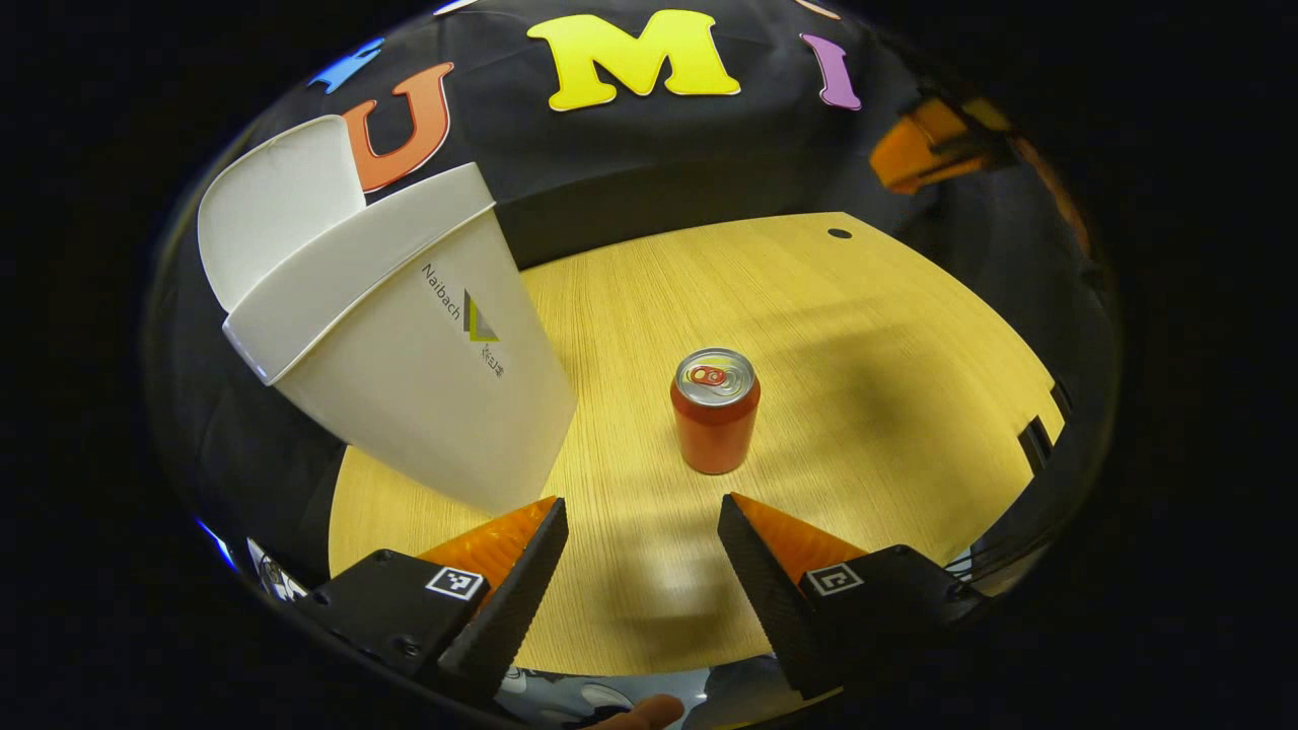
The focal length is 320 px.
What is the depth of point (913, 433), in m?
0.230
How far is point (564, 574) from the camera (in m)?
0.212
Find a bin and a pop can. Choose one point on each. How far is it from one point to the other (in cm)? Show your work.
Bin: pixel (406, 345), depth ≈ 13.6 cm
Pop can: pixel (715, 409), depth ≈ 18.8 cm
Offset in the image plane ≈ 17.2 cm
Depth offset = 18.8 - 13.6 = 5.2 cm
Total distance = sqrt(offset in the image plane^2 + depth offset^2) = sqrt(17.2^2 + 5.2^2) = 18.0 cm
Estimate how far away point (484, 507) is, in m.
0.217
